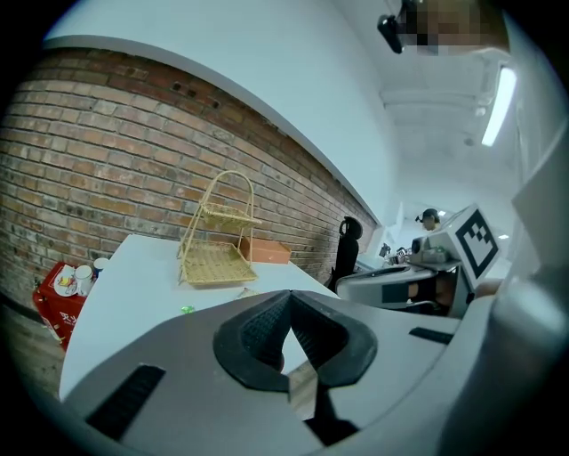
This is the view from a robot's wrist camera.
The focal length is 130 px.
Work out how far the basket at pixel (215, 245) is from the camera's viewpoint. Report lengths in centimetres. Looks like 52.2 centimetres.
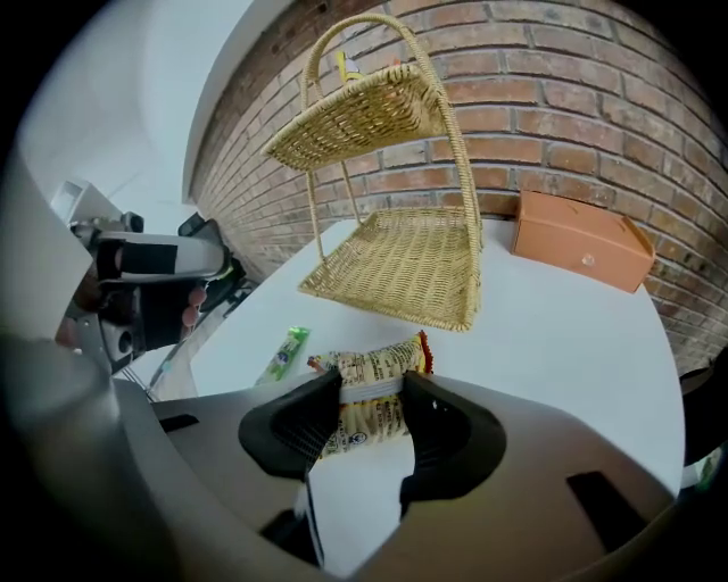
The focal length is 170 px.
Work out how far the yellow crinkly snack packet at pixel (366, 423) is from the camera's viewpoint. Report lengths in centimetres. Looks like 9.8 centimetres.
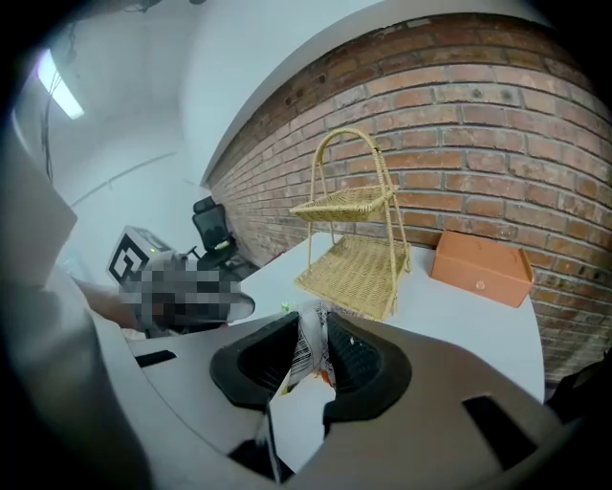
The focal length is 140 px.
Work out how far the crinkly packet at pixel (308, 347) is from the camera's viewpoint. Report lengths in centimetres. Looks like 9.6 centimetres.
